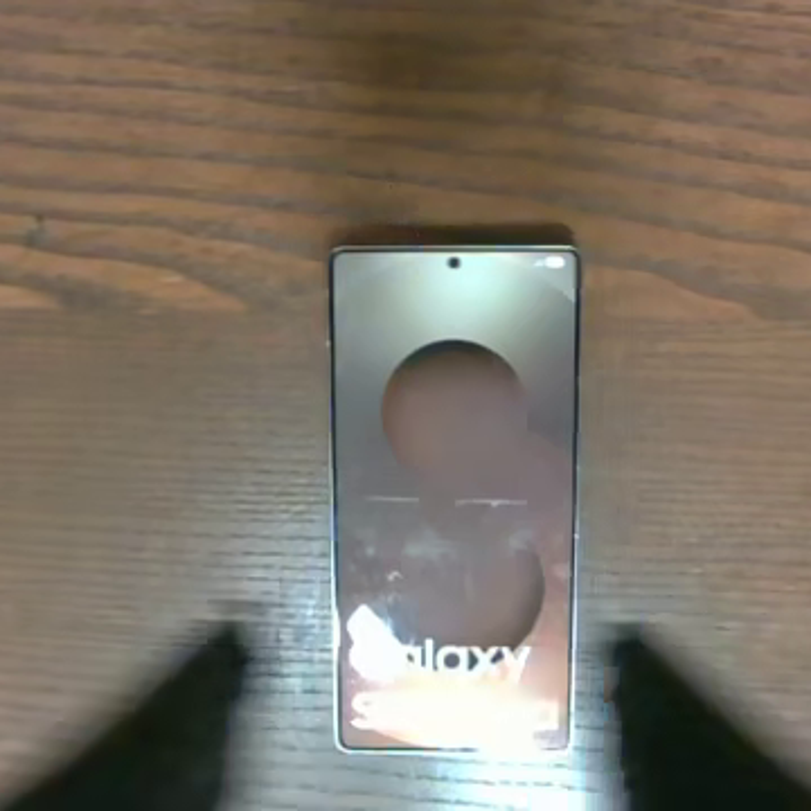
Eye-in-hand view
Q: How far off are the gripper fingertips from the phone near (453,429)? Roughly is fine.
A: 14cm
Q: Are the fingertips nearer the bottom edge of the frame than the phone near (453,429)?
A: yes
